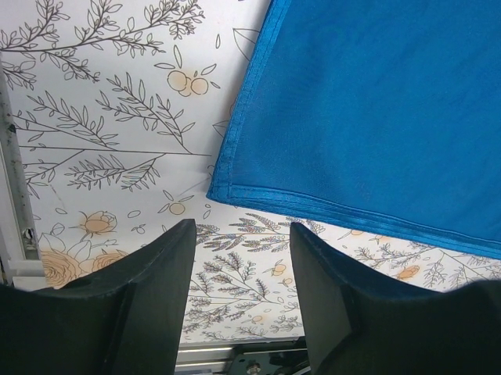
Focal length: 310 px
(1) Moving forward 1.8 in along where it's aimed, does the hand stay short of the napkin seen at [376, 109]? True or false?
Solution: true
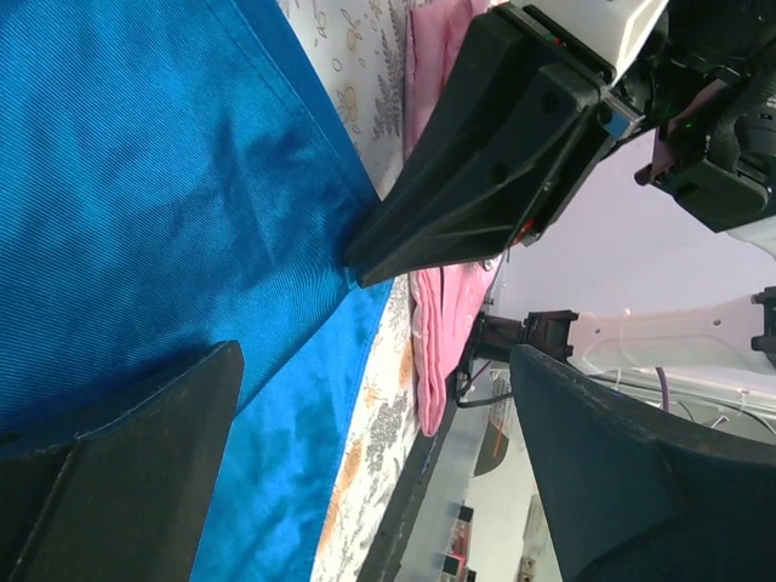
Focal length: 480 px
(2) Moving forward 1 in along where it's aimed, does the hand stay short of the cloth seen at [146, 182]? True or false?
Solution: false
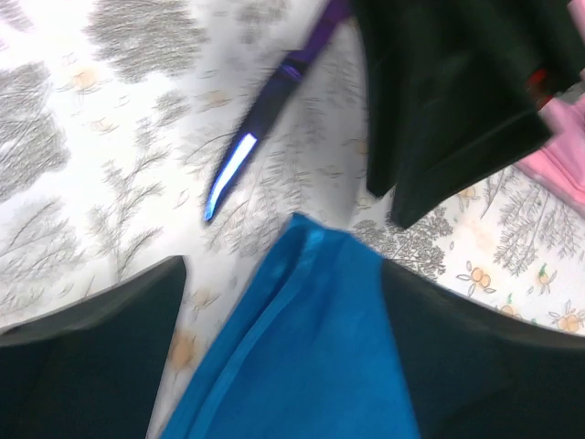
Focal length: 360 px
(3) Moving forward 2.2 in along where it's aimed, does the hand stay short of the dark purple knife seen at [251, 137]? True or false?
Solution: true
